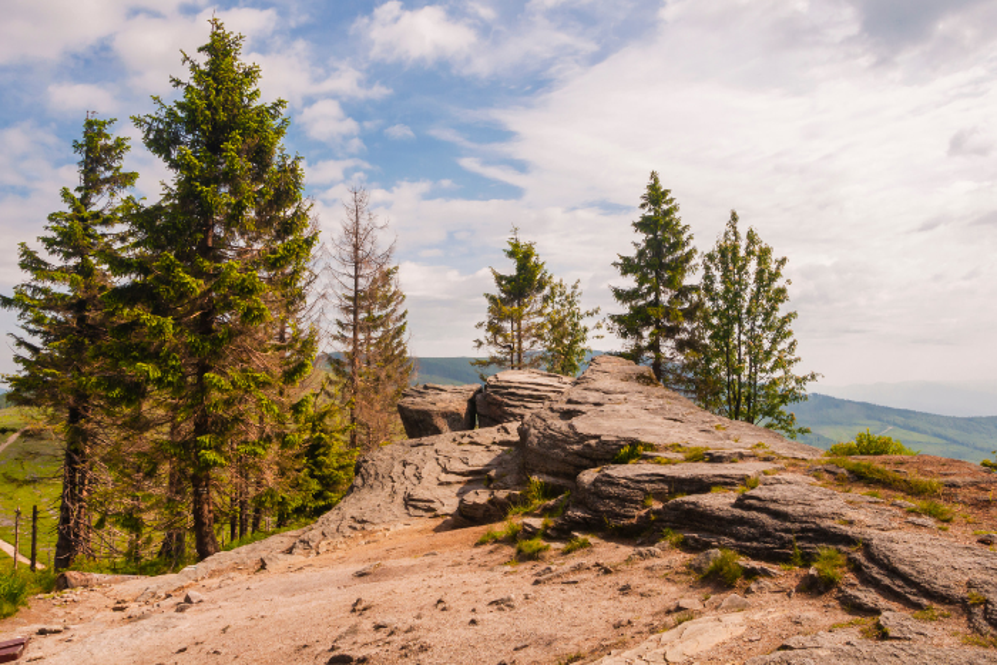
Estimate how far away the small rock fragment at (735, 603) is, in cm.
527.7
